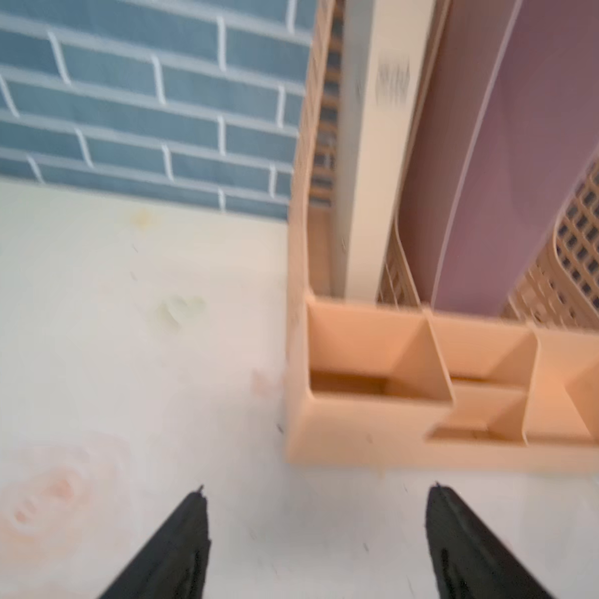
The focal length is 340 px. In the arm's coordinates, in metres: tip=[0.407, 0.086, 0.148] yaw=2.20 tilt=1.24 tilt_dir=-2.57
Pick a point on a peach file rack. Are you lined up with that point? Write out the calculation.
Peach file rack: pixel (501, 445)
Where the gripper would land if lowered vertically: (265, 578)
Gap right in the image: about 0.149 m
Gap up in the image: about 0.067 m
Image right, in the arm's axes = (cos(yaw), sin(yaw)) = (cos(2.20), sin(2.20)) = (-0.589, 0.808)
Image up, in the arm's axes = (-sin(yaw), cos(yaw)) = (-0.808, -0.589)
Move = gap right * image right + gap up * image up = 0.149 * (-0.589, 0.808) + 0.067 * (-0.808, -0.589) = (-0.142, 0.081) m
Target = tip + move = (0.407, 0.086) + (-0.142, 0.081) = (0.265, 0.167) m
Length of the move = sqrt((-0.142)^2 + 0.081^2) = 0.163 m
Lined up (within 0.02 m)? 0.163 >= 0.02, so no
